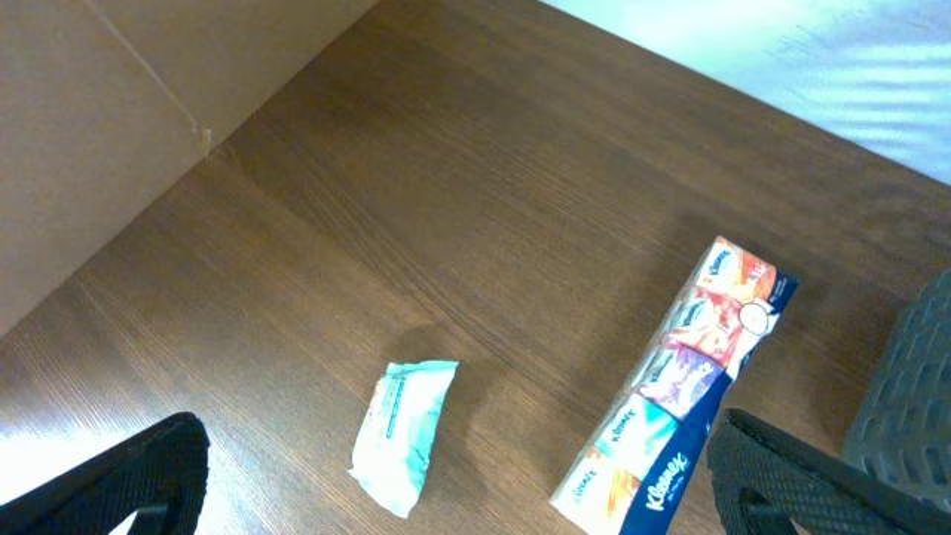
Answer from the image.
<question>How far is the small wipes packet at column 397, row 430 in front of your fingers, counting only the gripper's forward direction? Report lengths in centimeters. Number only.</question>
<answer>22.0</answer>
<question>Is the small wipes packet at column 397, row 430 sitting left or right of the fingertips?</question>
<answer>left</answer>
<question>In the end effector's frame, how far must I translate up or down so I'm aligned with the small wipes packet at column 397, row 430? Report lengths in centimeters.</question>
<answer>21.5 down</answer>
